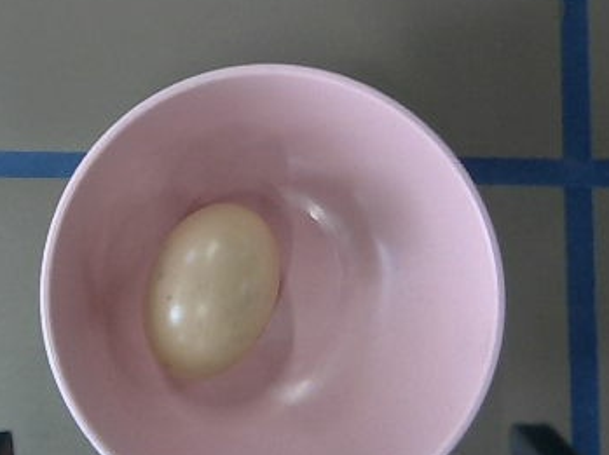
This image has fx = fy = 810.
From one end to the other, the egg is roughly 0.06m.
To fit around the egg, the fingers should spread 0.04m.
